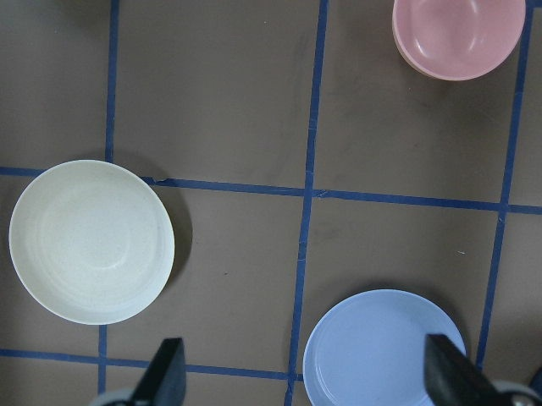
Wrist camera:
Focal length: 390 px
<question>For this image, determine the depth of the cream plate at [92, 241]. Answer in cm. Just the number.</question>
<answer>49.1</answer>
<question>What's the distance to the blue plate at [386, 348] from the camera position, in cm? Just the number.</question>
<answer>49.9</answer>
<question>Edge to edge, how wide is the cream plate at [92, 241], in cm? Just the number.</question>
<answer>20.0</answer>
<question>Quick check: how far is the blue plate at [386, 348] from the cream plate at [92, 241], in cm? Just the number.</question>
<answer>39.3</answer>
